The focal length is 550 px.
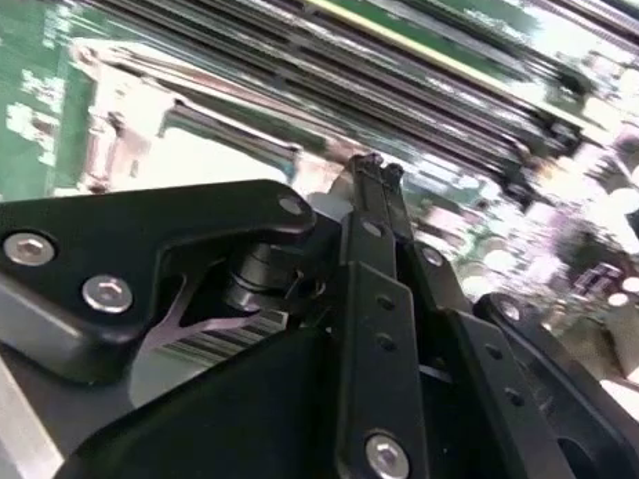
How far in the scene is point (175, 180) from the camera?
0.559 feet

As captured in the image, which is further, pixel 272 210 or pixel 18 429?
pixel 272 210

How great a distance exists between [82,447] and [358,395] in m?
0.032

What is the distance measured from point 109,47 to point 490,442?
0.458 ft

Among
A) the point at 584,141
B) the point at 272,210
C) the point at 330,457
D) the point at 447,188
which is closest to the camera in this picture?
the point at 330,457

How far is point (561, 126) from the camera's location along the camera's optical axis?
14.1cm

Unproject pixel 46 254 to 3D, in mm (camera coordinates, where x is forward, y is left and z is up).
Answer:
(74, 37, -2)

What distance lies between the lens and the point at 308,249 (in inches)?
4.41

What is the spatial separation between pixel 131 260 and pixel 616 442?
85 mm

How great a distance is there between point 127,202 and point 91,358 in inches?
1.19

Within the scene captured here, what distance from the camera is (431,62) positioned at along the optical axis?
144 mm

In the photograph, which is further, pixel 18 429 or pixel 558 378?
pixel 558 378

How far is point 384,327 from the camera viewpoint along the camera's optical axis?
85 mm

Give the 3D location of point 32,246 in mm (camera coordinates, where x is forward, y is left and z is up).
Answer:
(74, 39, -1)

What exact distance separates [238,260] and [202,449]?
49 mm

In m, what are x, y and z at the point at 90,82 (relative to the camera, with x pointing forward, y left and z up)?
(0.161, 0.068, 0.047)

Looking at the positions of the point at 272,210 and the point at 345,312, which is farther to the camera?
the point at 272,210

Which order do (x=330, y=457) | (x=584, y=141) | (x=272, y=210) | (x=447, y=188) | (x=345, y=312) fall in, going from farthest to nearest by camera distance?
(x=447, y=188)
(x=584, y=141)
(x=272, y=210)
(x=345, y=312)
(x=330, y=457)

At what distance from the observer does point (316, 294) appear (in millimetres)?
111

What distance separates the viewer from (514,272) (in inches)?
7.36

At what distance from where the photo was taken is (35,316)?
6.8cm

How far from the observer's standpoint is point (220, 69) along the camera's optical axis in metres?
0.152

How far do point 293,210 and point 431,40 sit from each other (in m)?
0.064
